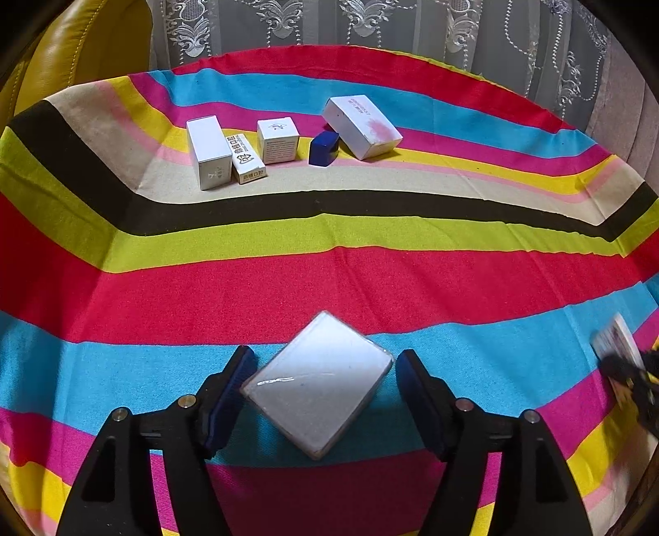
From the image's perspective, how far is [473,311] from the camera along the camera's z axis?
14.1 cm

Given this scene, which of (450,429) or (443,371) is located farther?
(443,371)

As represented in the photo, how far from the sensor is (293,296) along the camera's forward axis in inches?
5.80

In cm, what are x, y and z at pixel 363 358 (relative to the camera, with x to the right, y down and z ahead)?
(1.3, 2.5, 8.4)

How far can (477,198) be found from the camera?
0.241m

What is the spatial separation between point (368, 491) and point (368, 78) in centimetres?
43.7

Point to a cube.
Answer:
(278, 139)

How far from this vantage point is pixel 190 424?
0.065 metres

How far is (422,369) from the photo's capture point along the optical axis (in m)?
0.094

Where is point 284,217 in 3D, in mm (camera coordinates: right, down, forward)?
(-32, -54, 197)

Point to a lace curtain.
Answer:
(370, 32)

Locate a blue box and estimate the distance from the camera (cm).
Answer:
(323, 149), 25.0 cm

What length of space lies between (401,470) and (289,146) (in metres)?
0.294

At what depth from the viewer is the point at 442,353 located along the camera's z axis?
0.405 feet

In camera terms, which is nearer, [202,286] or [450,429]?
[450,429]

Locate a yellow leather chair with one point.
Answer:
(82, 45)

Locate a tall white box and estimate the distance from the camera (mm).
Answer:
(207, 150), 202 mm

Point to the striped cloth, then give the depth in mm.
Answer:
(329, 284), 153 mm

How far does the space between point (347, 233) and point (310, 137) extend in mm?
193

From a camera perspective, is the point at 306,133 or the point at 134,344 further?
the point at 306,133

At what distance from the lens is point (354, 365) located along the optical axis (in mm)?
83

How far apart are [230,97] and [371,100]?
0.199 meters

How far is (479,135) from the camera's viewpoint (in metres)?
0.319
